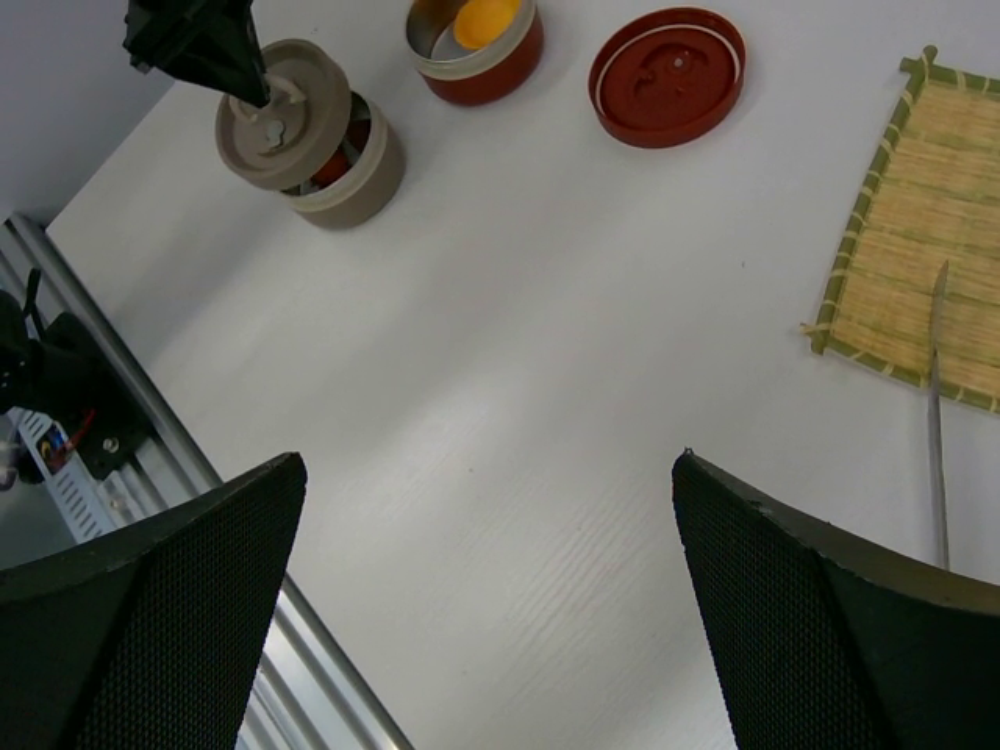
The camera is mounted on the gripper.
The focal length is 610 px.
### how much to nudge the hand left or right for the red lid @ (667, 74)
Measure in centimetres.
13.7 right

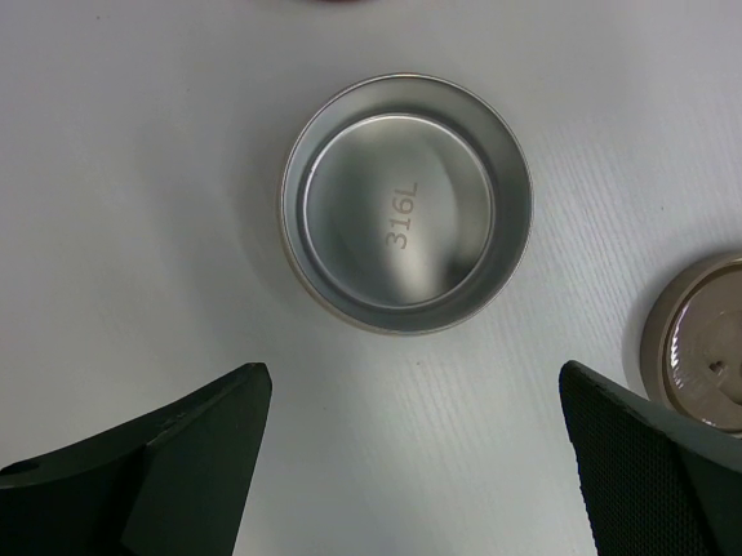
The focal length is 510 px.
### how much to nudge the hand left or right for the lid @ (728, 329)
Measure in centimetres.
18.2 right

